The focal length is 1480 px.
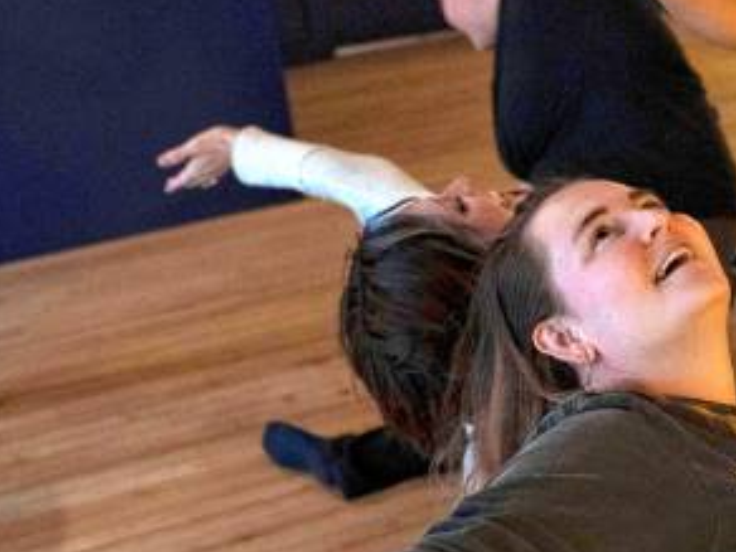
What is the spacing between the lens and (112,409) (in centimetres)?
310

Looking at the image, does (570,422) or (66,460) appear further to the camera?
(66,460)

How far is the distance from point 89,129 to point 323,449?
5.67 feet

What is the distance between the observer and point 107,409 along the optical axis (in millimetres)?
3100

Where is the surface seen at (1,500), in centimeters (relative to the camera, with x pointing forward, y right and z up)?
(278, -66, -41)

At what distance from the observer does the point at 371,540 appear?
2.44 m

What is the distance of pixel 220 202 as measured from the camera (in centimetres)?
423

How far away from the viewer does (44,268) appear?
4.01 meters

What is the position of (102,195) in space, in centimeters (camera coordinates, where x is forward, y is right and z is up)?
(412, -71, 21)

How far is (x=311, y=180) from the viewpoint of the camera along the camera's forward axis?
81.1 inches

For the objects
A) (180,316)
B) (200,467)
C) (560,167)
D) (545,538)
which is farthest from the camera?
(180,316)

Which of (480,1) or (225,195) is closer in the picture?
(480,1)

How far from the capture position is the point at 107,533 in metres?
2.59

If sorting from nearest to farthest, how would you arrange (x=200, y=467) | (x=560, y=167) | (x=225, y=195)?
(x=560, y=167), (x=200, y=467), (x=225, y=195)

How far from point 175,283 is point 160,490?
3.63 ft

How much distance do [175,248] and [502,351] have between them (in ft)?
9.46

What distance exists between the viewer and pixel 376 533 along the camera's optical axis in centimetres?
246

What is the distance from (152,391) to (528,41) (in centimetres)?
125

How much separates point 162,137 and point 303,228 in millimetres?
460

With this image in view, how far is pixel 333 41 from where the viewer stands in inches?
246

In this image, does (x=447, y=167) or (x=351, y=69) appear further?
(x=351, y=69)

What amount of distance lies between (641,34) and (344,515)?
3.09 feet

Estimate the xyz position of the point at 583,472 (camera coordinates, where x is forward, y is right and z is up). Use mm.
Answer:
(931, 137, -125)
